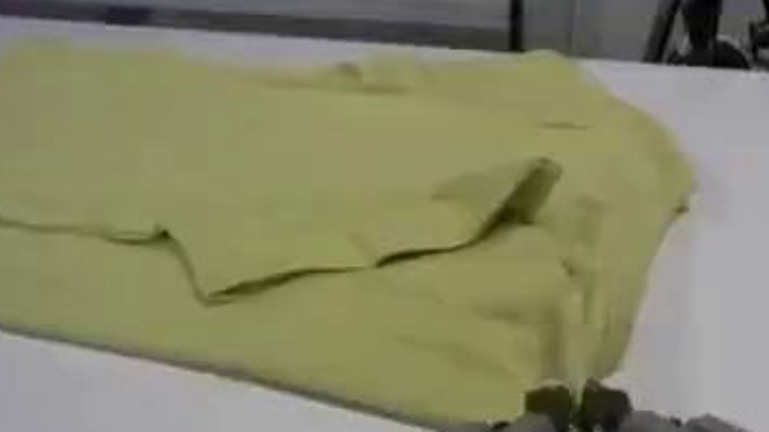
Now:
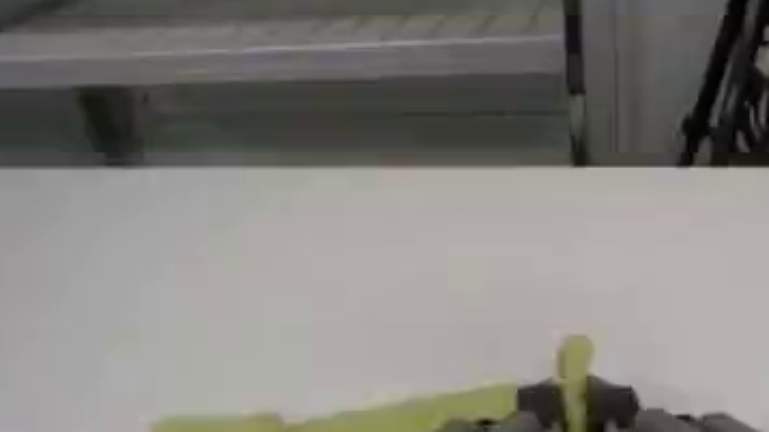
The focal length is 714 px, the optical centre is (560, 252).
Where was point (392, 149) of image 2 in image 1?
hidden
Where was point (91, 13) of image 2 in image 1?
out of view
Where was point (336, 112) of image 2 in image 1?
hidden
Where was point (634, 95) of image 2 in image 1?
hidden
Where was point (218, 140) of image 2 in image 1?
hidden
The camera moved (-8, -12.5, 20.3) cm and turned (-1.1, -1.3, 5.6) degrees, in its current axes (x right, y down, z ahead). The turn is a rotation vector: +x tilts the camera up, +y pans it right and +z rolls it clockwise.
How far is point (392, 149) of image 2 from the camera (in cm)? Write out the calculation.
In image 1: hidden, so can't triangulate
Estimated depth ≈ 128.1 cm
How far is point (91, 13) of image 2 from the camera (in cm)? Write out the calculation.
In image 1: out of view, so can't triangulate
Estimated depth ≈ 108.0 cm
